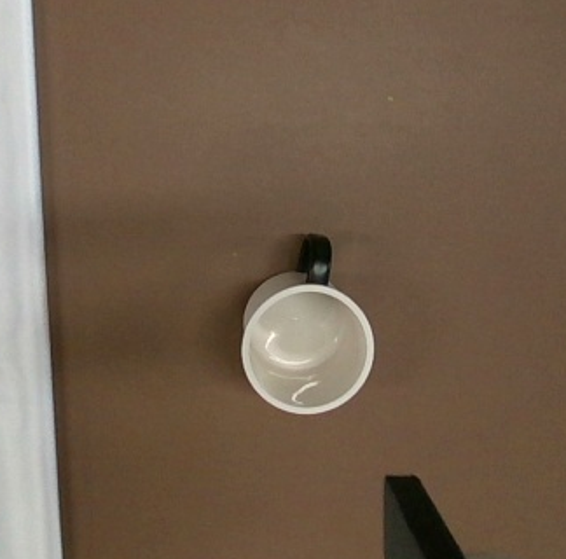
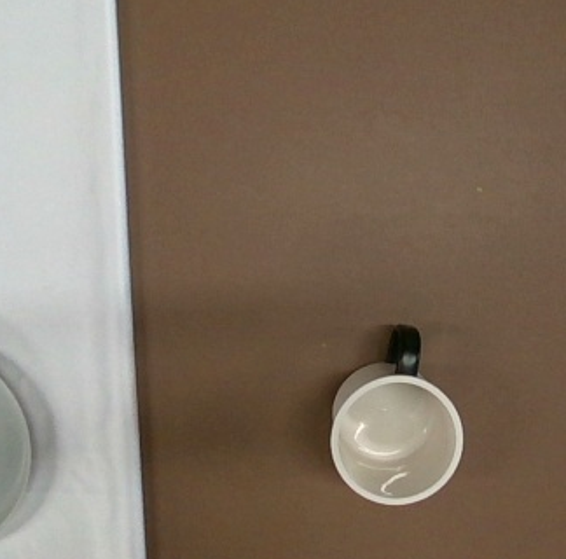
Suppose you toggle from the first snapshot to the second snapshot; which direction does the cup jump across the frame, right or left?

Right.

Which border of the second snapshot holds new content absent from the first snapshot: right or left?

Left.

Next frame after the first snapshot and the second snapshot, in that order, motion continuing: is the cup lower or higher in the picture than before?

Lower.

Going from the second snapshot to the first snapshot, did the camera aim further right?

Yes.

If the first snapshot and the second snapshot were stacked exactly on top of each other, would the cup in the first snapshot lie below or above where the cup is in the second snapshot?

Above.

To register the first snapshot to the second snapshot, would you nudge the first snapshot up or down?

Down.

